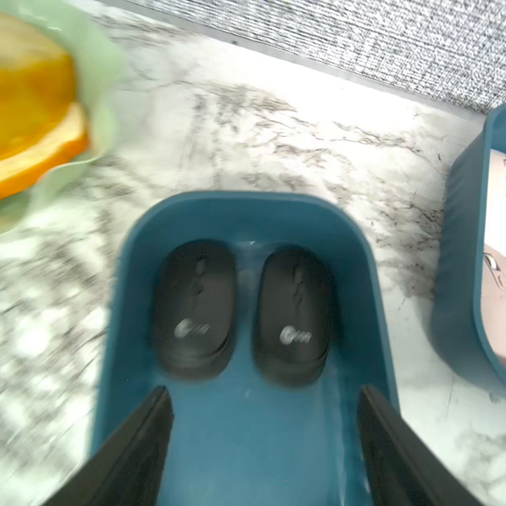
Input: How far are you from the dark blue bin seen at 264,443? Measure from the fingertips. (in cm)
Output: Around 13.2 cm, I'd say.
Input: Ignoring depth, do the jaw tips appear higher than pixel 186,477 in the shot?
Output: Yes.
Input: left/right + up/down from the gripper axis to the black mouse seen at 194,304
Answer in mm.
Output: It's 52 mm left and 32 mm down in the gripper's frame.
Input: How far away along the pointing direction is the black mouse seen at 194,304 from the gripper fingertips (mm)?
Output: 95 mm from the fingertips.
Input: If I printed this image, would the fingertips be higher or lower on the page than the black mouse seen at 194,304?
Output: In the image, the fingertips appear lower than the black mouse seen at 194,304.
